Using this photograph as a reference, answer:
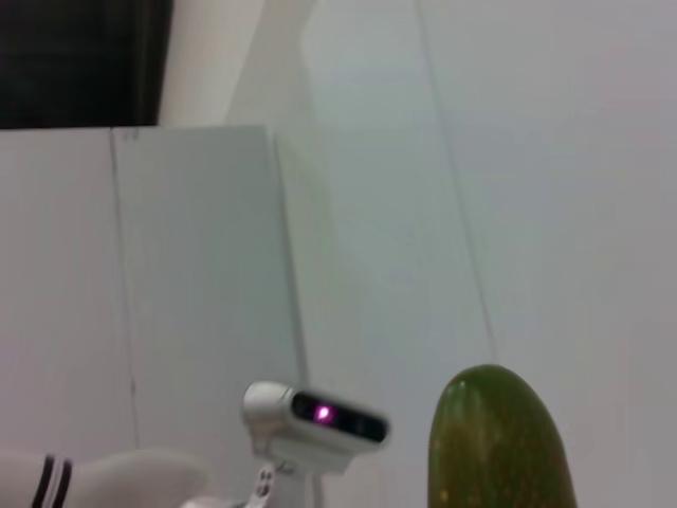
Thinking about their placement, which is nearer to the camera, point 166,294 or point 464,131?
point 464,131

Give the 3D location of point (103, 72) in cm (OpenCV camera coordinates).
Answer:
(-103.0, -78.0, 274.5)

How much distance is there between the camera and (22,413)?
1137 mm

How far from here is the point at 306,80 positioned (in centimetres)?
112.3

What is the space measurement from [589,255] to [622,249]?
0.035m

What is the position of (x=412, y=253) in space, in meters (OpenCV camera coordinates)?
(0.085, -0.003, 0.818)

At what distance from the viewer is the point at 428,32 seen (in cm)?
73.5

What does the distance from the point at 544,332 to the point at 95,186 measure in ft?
3.175

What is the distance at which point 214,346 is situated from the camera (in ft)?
4.097

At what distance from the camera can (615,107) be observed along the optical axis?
1.664 feet

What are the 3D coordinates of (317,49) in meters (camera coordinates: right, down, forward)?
(-0.045, -0.335, 1.041)

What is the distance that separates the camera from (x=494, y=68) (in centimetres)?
63.4

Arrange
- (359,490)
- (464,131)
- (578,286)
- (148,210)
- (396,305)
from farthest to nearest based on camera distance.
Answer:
(148,210) → (359,490) → (396,305) → (464,131) → (578,286)

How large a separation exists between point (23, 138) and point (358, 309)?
0.763m

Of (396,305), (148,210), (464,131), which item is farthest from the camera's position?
(148,210)

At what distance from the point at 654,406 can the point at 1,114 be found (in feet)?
9.831

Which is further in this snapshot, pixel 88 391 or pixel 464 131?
pixel 88 391

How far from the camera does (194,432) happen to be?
1.207 metres

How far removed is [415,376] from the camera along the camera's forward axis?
841 millimetres

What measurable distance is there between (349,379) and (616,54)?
0.691 m

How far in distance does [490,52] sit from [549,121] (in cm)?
11.1

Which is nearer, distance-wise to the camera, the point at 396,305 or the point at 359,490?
the point at 396,305

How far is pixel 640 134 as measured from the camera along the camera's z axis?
19.20 inches
